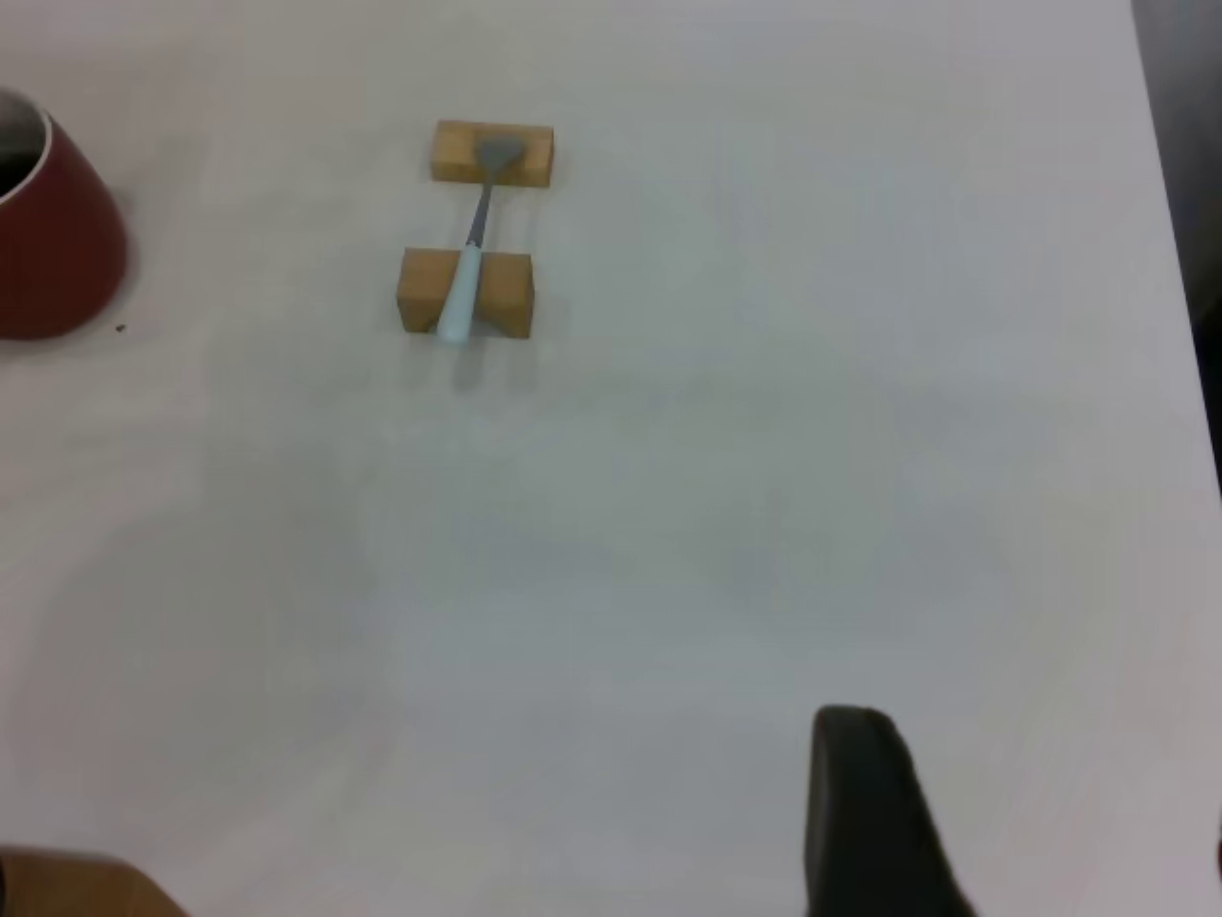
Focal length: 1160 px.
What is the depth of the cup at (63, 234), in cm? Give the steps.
Real span ~ 9.4 cm
Edge pixels: (63, 132), (63, 333)
Apparent span = 333 - 132 = 201 px
Distance from the camera = focal length * real span / apparent span = 1160 * 9.4 / 201 = 54.2 cm
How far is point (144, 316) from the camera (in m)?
0.57
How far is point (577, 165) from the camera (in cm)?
61.9
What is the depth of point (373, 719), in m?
0.47
